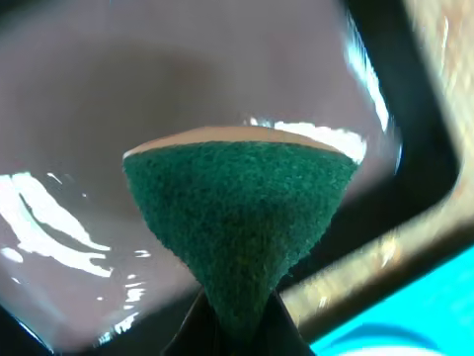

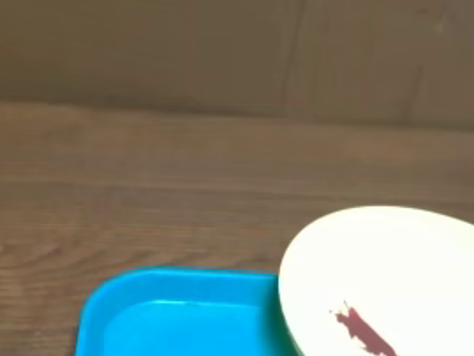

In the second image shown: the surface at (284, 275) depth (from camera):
13.3 in
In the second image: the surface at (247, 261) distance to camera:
15.8 in
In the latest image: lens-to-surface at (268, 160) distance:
21.2 in
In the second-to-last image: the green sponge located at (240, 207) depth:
2.7 in
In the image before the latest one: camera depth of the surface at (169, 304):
8.1 in
